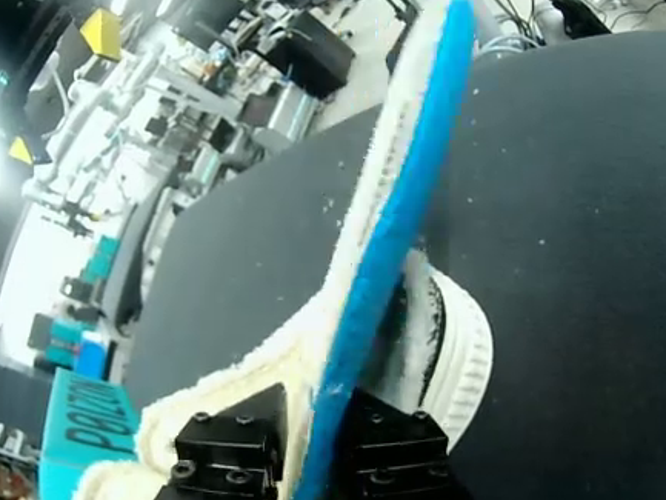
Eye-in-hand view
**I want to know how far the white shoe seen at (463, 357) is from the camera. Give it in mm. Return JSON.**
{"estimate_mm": 125}

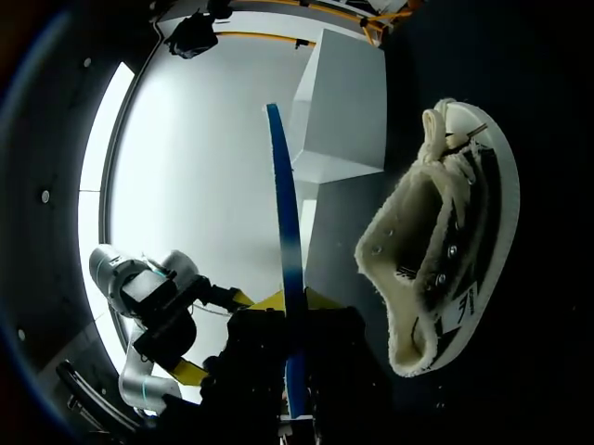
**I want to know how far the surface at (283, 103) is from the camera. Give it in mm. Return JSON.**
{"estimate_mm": 1415}

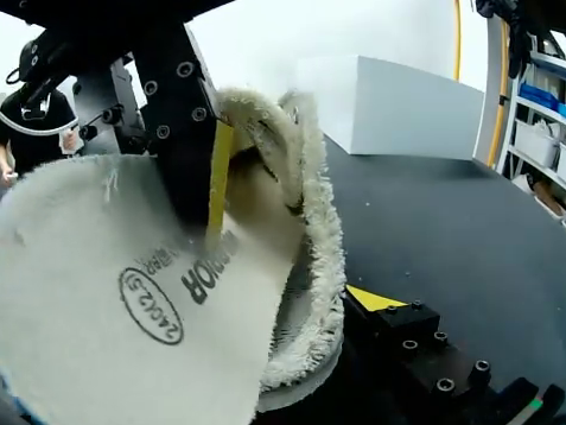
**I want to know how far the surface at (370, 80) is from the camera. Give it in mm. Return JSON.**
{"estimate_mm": 287}

